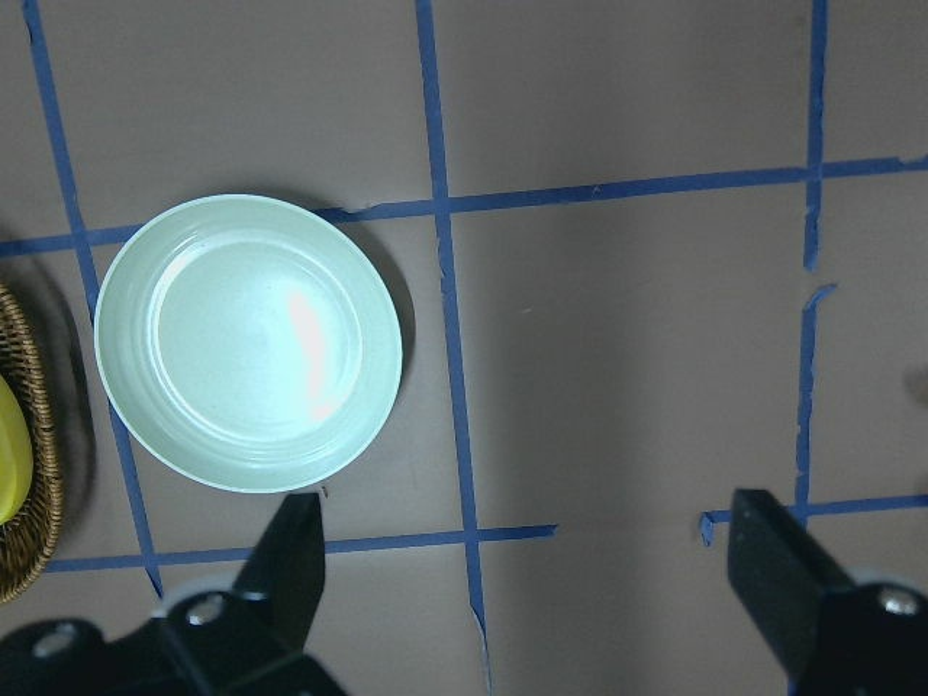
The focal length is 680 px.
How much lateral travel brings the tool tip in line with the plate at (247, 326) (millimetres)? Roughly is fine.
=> 169 to the left
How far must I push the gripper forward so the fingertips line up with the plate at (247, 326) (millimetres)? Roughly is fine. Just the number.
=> 290
